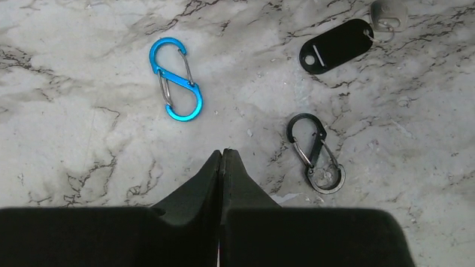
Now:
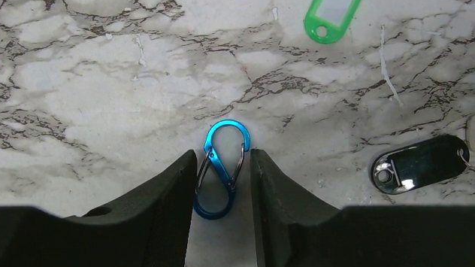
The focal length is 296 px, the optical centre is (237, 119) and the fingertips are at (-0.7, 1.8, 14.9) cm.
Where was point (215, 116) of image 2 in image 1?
[163, 29]
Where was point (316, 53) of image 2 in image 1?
out of view
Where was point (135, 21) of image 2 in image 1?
out of view
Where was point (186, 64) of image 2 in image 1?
out of view
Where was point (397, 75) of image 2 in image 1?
out of view
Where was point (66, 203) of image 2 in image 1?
[40, 123]
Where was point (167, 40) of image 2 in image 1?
out of view
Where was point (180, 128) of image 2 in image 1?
[134, 43]
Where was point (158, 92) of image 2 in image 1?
[111, 15]
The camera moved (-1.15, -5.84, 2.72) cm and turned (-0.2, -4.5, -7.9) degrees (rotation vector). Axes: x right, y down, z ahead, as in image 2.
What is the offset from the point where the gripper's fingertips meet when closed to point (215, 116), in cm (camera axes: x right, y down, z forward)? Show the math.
Same point in image 1: (163, 29)
Lens distortion: small
Corrected for the turn = (163, 29) rotated by (0.2, 4.5, 7.9) degrees = (200, 22)
Shift in y = 22 - 116 = -94 px
Pixels from centre = 22 - 119 = -97 px
Depth = (focal length * move down - pixels from centre * move ahead) / shift = (296 * (-5.84) - (-97) * 2.72) / (-94) = (-1728.64 - (-263.84)) / (-94) = -1464.8 / (-94) = 15.6 cm
Right of the camera = (x - centre x) * depth / focal length = (215 - 237) * 15.6 / 296 = -1.2 cm
Down from the camera = (y - centre y) * depth / focal length = (116 - 119) * 15.6 / 296 = -0.2 cm
Offset = (right, down, depth) - fingertips = (-1.2, -0.2, 15.6) - (-0.7, 1.8, 14.9) = (-0.5, -2.0, 0.7) cm
Between the fingers? no
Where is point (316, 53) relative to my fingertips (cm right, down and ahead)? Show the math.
Same point in image 1: out of view, so can't triangulate
Estimated depth ~ 15.3 cm
Right of the camera = (x - centre x) * depth / focal length = (316 - 237) * 15.3 / 296 = 4.1 cm
Down from the camera = (y - centre y) * depth / focal length = (53 - 119) * 15.3 / 296 = -3.4 cm
Offset = (right, down, depth) - fingertips = (4.1, -3.4, 15.3) - (-0.7, 1.8, 14.9) = (4.8, -5.2, 0.4) cm
Between the fingers? no
